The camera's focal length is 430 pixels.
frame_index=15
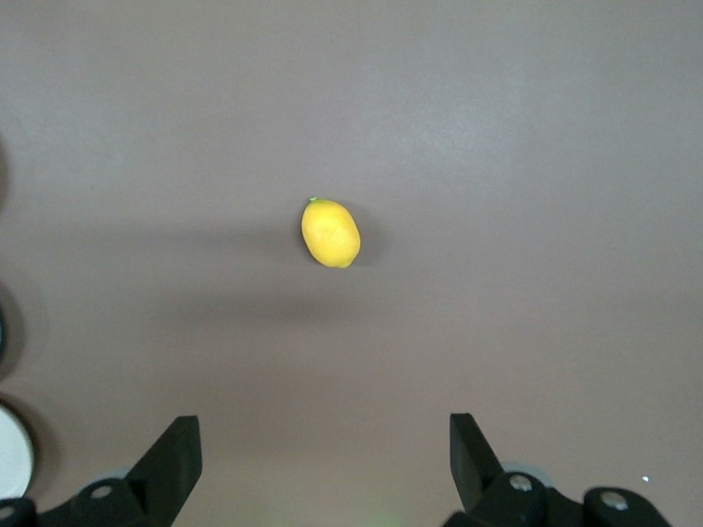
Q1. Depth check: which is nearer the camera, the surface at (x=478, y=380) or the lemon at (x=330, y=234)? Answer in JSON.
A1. {"value": "lemon at (x=330, y=234)"}

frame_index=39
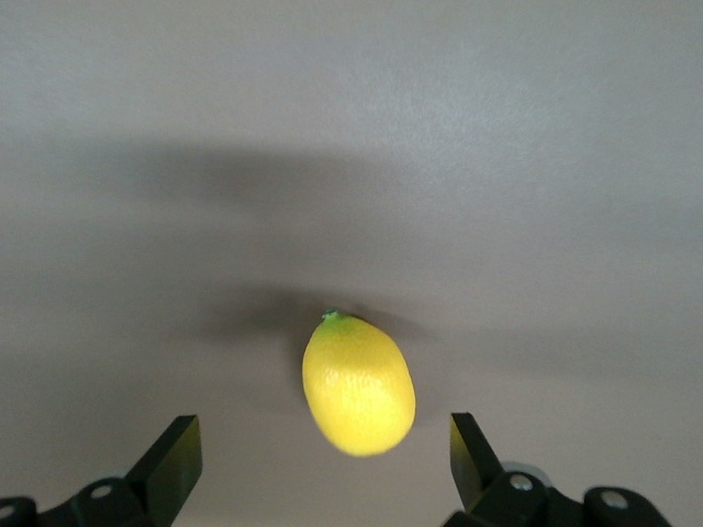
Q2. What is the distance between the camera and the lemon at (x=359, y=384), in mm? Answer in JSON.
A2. {"value_mm": 233}

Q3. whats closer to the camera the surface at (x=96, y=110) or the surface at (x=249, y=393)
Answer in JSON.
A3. {"value": "surface at (x=96, y=110)"}

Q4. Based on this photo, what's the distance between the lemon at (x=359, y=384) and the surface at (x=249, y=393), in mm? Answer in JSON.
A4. {"value_mm": 103}

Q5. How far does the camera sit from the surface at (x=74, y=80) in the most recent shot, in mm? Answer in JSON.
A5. {"value_mm": 241}

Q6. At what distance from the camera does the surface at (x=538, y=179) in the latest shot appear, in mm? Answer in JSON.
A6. {"value_mm": 256}

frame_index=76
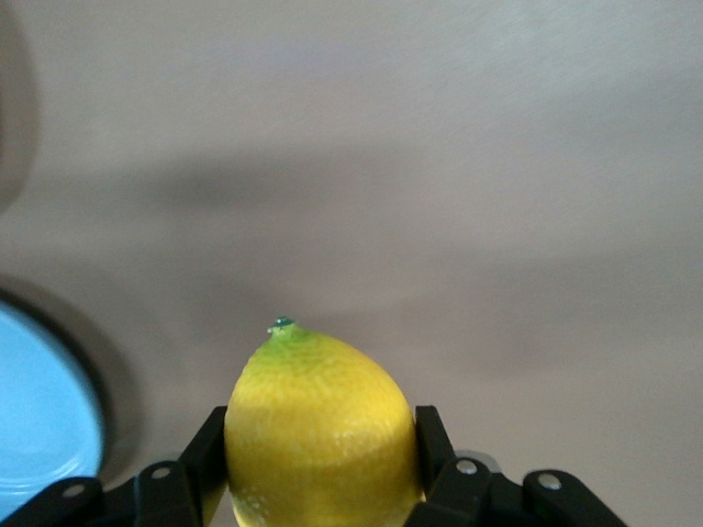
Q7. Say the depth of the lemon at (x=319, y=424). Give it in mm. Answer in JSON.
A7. {"value_mm": 120}

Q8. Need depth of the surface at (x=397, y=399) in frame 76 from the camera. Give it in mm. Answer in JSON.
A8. {"value_mm": 140}

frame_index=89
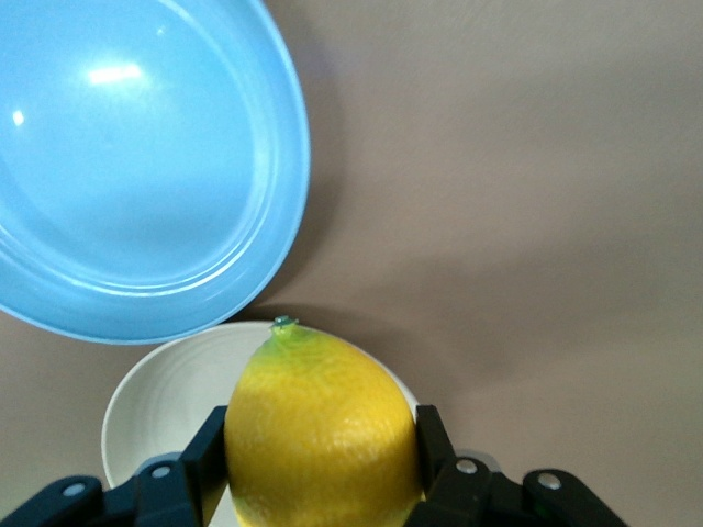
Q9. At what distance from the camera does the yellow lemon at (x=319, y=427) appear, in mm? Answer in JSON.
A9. {"value_mm": 118}

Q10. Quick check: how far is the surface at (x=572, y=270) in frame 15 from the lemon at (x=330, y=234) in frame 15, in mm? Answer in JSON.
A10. {"value_mm": 332}

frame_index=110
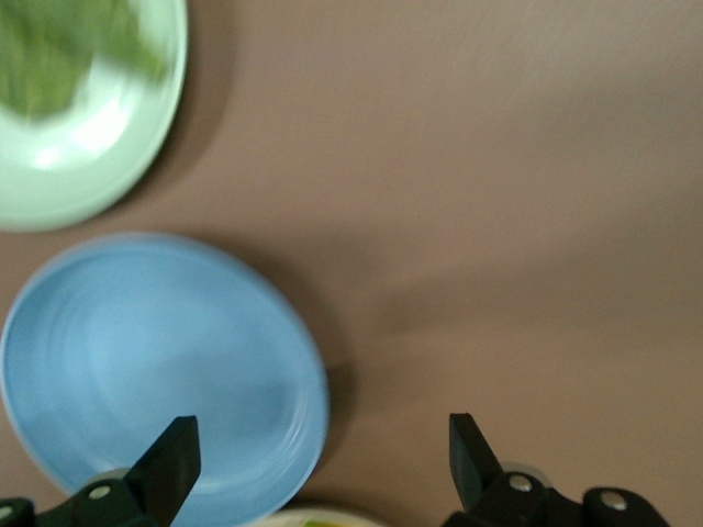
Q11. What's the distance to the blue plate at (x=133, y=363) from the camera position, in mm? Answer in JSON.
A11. {"value_mm": 278}

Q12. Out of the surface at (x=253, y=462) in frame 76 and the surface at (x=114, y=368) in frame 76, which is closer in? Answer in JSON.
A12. {"value": "surface at (x=253, y=462) in frame 76"}

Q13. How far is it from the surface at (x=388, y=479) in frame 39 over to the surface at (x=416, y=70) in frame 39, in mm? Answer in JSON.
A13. {"value_mm": 281}

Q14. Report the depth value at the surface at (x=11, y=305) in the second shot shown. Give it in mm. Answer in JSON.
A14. {"value_mm": 280}

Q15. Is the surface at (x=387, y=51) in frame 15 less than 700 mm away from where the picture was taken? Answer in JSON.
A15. {"value": true}

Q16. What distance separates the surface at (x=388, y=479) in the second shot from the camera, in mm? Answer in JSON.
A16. {"value_mm": 316}

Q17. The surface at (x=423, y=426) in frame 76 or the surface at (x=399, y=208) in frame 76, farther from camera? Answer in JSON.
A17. {"value": "surface at (x=399, y=208) in frame 76"}

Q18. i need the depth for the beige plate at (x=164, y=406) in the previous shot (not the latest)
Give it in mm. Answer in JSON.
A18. {"value_mm": 276}

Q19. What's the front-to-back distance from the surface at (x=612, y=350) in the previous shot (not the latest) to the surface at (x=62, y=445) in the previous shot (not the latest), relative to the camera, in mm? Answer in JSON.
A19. {"value_mm": 43}

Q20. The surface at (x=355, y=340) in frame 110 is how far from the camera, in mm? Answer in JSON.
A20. {"value_mm": 258}

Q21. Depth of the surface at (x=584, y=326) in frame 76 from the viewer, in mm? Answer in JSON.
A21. {"value_mm": 253}

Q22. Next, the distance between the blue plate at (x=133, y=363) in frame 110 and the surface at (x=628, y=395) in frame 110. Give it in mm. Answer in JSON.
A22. {"value_mm": 313}

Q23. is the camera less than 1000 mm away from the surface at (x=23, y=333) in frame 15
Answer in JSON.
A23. {"value": true}

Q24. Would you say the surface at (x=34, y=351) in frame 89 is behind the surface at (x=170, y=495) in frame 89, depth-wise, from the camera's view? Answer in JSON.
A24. {"value": true}

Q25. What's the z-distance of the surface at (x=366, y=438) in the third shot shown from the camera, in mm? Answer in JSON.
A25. {"value_mm": 121}

